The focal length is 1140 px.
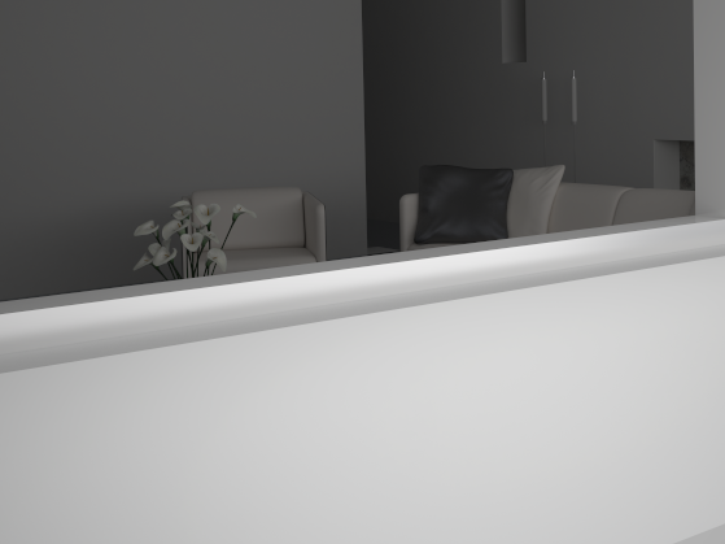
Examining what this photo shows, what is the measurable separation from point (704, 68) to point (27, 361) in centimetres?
174

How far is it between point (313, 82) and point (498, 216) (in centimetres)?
255

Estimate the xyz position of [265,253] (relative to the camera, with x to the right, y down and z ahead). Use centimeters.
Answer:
(-53, -10, 639)

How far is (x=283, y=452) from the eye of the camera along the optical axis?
2.45 metres

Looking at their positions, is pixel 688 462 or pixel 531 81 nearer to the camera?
pixel 688 462

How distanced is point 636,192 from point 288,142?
321 centimetres

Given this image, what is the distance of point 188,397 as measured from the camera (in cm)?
232

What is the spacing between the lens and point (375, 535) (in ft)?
8.53

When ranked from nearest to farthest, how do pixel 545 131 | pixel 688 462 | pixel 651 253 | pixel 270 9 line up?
pixel 651 253, pixel 688 462, pixel 270 9, pixel 545 131

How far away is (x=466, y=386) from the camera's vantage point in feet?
8.85

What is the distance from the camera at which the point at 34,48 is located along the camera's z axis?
7.40 metres

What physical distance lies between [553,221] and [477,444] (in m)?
3.85

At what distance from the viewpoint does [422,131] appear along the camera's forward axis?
34.6 feet

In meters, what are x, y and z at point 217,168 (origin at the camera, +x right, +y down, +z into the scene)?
(-1.02, -0.74, 8.18)

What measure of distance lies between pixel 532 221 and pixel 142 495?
4.43 meters

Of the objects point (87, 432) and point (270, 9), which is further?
point (270, 9)

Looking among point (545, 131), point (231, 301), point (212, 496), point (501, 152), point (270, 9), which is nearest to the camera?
point (231, 301)

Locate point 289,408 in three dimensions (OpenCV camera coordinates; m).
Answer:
(-0.15, 0.28, 2.44)

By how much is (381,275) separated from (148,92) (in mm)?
6016

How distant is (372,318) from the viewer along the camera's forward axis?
253 centimetres

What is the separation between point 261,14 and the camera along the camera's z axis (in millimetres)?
8223

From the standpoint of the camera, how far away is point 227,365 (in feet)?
7.72

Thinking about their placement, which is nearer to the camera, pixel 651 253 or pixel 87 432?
pixel 87 432
